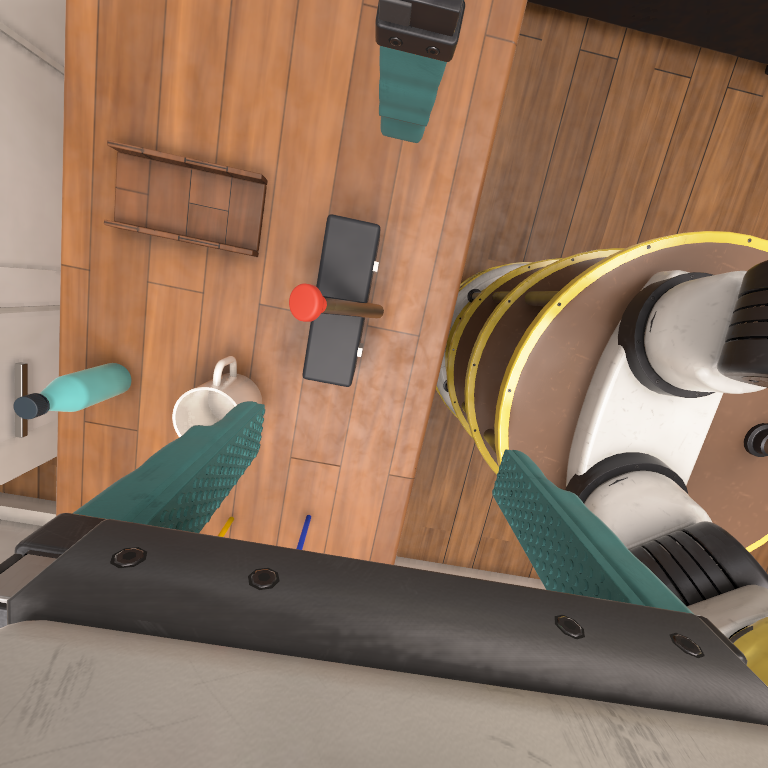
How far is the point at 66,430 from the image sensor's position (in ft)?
2.264

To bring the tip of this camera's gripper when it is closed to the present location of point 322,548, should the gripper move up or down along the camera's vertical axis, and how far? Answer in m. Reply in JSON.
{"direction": "down", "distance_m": 0.283}

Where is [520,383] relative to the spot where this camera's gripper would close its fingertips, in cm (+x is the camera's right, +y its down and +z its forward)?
(21.1, -3.2, 42.6)

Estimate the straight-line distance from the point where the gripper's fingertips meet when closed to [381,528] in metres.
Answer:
0.614

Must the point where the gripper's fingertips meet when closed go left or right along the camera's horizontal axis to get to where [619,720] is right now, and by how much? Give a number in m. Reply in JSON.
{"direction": "right", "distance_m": 0.031}

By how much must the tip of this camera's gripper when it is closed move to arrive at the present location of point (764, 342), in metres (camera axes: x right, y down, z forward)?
(0.366, -0.071, 0.196)

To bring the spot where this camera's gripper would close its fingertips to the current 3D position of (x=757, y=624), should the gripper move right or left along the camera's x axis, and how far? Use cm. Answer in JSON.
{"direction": "right", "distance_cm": 32.5}

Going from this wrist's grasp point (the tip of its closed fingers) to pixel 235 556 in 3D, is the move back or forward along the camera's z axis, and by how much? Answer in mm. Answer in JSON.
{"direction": "back", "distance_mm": 118}

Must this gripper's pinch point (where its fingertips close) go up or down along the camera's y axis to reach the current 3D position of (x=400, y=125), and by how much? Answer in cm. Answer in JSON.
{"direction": "up", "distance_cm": 16.9}

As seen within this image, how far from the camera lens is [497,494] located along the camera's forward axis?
18.1cm

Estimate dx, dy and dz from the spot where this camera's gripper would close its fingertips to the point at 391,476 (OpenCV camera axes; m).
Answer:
(0.015, 0.138, 0.540)

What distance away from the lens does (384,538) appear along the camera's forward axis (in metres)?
0.752

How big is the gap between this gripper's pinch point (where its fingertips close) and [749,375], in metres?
0.437

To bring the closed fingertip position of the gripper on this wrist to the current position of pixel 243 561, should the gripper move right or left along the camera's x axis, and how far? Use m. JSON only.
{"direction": "left", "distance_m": 0.022}

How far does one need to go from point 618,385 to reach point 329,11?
2.200 feet

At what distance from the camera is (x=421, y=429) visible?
2.310 feet

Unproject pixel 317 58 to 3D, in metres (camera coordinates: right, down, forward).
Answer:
(-0.096, -0.471, 0.573)

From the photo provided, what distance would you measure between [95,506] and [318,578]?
0.188 ft

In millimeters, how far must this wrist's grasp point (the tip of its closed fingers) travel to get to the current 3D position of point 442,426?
1413

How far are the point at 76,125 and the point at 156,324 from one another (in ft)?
0.993
